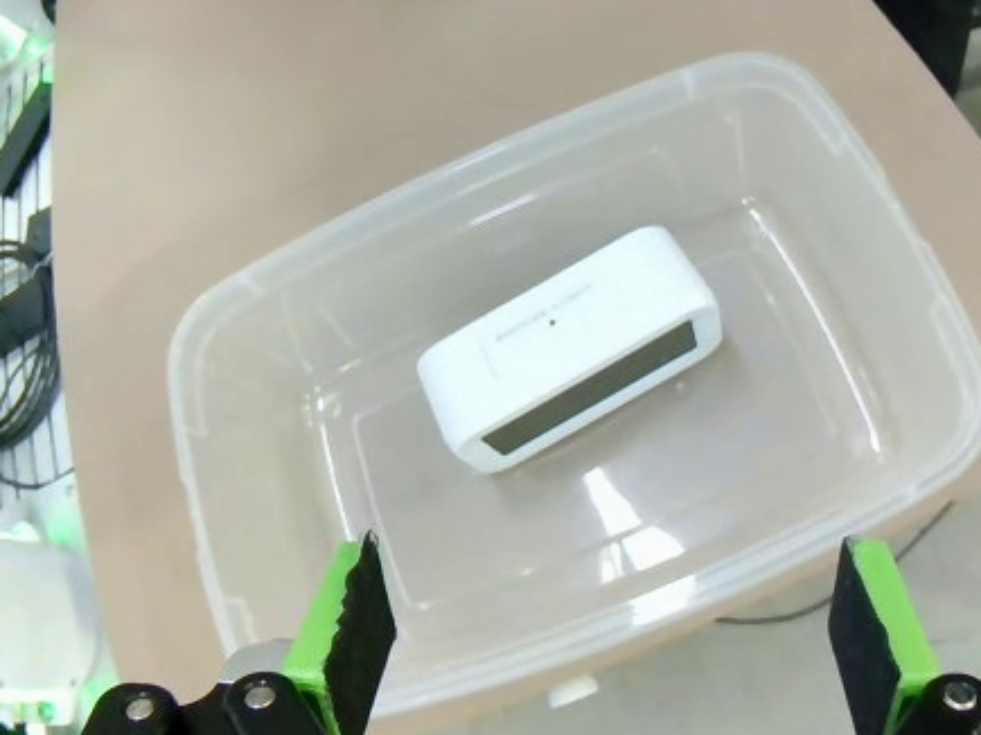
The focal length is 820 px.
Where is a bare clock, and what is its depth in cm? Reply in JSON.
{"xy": [567, 346], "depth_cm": 35.1}
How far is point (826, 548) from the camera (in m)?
0.275
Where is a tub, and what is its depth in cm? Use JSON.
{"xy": [224, 373], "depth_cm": 38.2}
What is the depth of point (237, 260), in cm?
49.8
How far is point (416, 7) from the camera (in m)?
0.542
